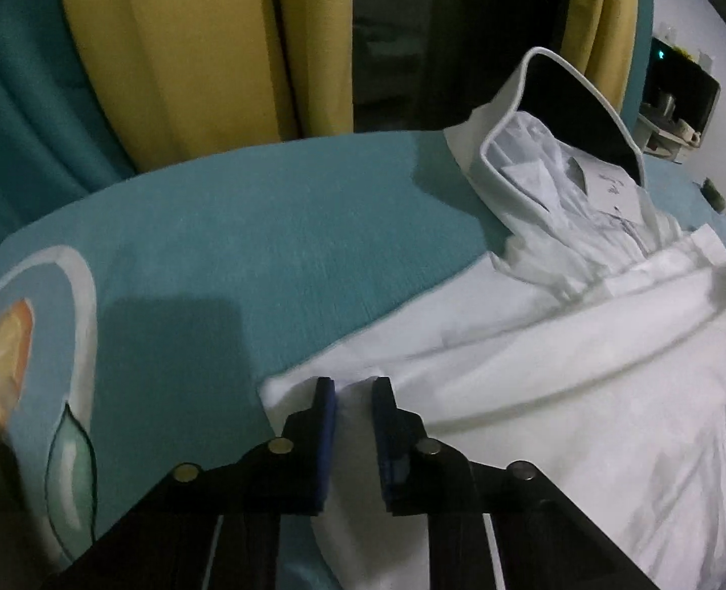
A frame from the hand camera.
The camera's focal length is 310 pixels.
1. Can you tell me whether the spot at pixel (179, 474) or the spot at pixel (499, 333) is closer to the camera?
The spot at pixel (179, 474)
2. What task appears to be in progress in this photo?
The gripper appears to be handling or folding a white shirt.
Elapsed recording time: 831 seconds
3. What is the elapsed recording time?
The elapsed recording time is 831 seconds.
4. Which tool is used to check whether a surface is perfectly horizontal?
A spirit level
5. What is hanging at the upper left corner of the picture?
Teal and yellow curtains
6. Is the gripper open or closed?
Open
7. If I'm looking through this camera, how far away is the garment at (584, 379)?
12.4 centimeters
8. farther from camera: the spot at pixel (276, 264) than the spot at pixel (412, 570)?
Yep
9. Is the gap between the camera and the spot at pixel (499, 171) smaller than 30 centimeters?
Yep
